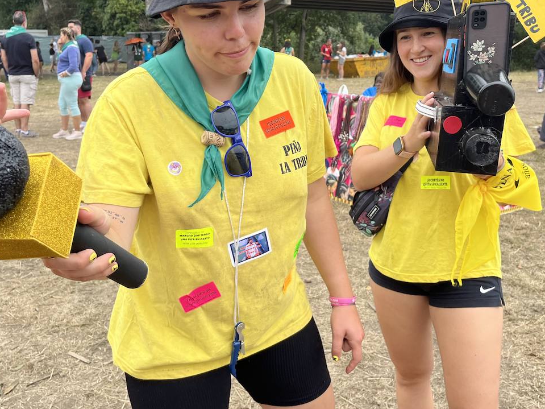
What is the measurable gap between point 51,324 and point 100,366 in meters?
0.69

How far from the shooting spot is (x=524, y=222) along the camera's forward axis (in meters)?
5.79

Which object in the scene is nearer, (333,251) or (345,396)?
(333,251)

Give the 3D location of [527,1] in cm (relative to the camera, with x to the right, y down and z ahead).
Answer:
(87, -69, 185)

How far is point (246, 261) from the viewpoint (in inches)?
61.5

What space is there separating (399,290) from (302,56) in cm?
3831

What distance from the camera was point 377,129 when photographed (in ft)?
7.46

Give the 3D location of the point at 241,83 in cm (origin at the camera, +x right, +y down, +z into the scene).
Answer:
(-9, -36, 159)

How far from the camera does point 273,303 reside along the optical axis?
5.47 feet

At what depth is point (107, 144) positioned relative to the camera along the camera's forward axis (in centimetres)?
136

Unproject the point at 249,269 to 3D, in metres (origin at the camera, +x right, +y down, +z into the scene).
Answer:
(-0.07, 0.19, 1.57)

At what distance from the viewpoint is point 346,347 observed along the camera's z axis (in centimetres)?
192

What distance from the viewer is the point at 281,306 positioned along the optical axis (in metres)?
1.70

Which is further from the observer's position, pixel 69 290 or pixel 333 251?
pixel 69 290

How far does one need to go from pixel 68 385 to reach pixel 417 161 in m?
2.35

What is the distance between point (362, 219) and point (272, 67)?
0.85m

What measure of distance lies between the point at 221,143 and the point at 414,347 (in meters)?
1.24

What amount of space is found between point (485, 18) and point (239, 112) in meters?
0.86

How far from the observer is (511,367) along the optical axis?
328 centimetres

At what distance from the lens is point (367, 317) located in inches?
155

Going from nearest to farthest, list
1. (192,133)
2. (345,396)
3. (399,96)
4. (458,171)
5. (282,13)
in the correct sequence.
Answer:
(192,133)
(458,171)
(399,96)
(345,396)
(282,13)

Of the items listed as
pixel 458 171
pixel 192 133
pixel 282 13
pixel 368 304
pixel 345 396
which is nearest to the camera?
pixel 192 133

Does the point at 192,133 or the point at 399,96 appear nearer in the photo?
the point at 192,133
